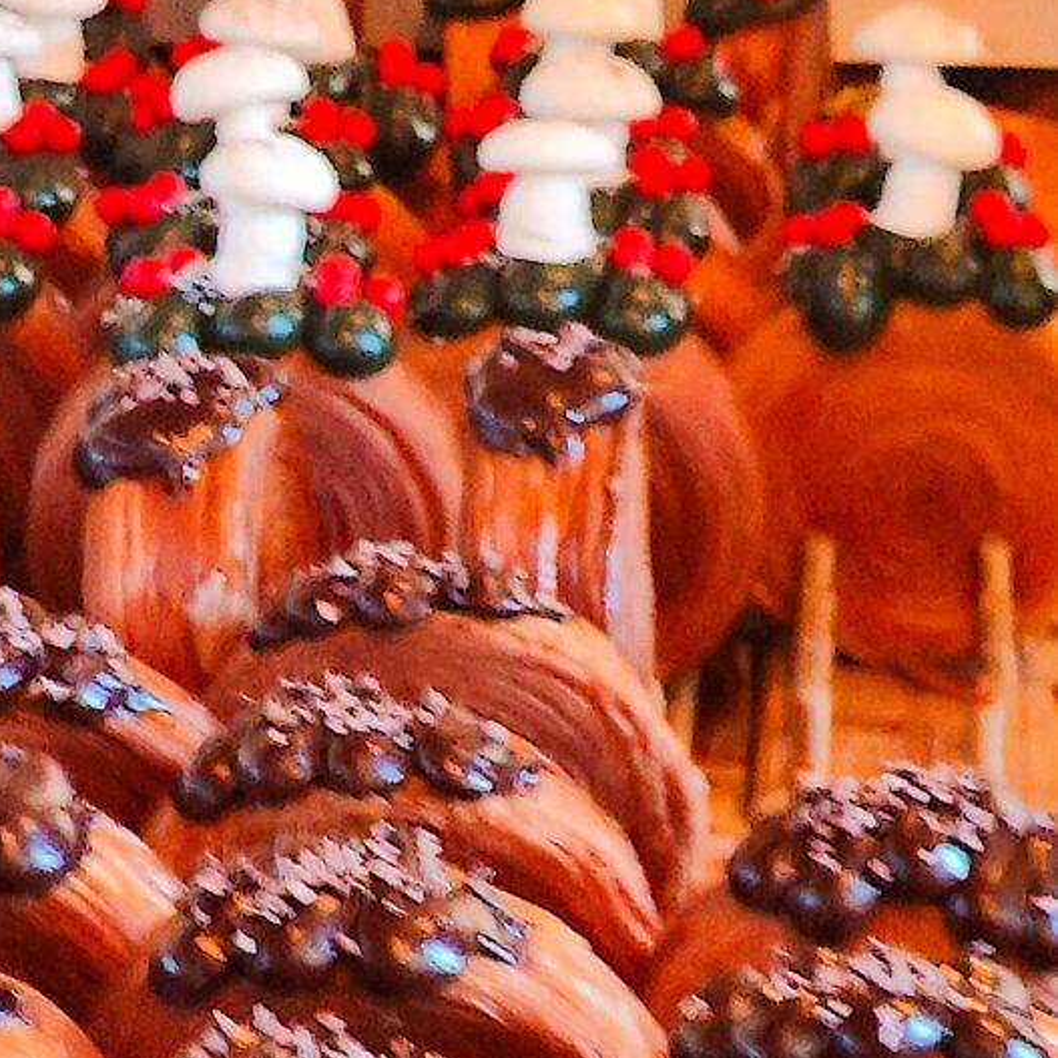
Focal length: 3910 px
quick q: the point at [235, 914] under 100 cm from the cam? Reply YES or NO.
YES
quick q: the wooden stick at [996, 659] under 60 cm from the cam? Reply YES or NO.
NO
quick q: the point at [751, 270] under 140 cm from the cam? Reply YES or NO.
YES
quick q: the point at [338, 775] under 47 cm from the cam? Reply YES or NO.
NO
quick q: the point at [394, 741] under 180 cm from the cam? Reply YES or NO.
YES
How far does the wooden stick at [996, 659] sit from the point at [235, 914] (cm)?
Looks like 41.6 cm.
